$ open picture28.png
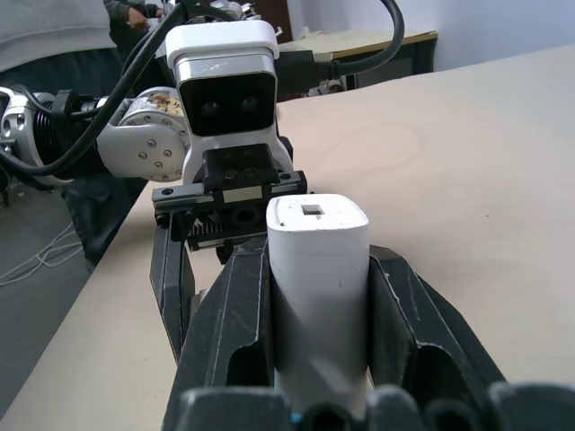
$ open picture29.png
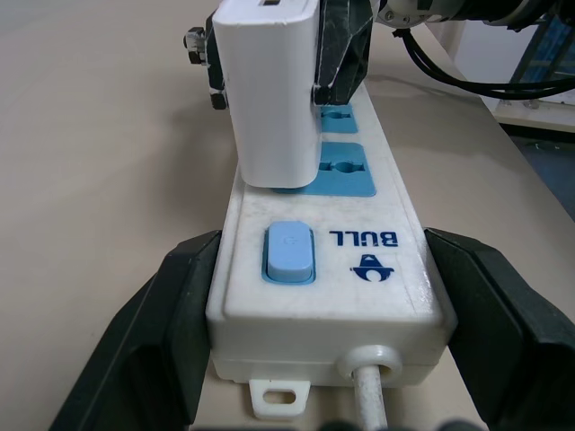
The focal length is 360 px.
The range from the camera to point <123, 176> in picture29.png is 16.1 centimeters.
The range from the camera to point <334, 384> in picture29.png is 9.3 centimeters.
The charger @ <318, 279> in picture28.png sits 7.1 centimeters from the camera.
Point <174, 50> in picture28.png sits 13.8 centimeters from the camera.
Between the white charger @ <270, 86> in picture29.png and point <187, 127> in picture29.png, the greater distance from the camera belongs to point <187, 127> in picture29.png.
